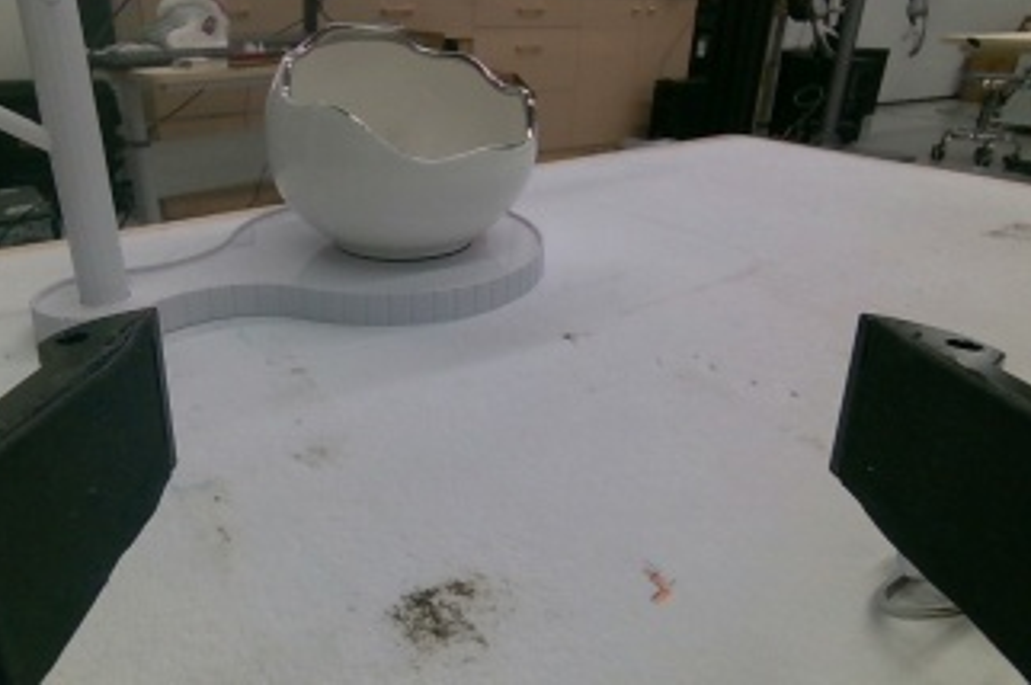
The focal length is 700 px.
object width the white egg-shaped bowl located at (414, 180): 4.9 inches
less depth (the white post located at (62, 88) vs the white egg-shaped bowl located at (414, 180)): the white post
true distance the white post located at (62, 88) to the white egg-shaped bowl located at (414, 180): 5.6 inches
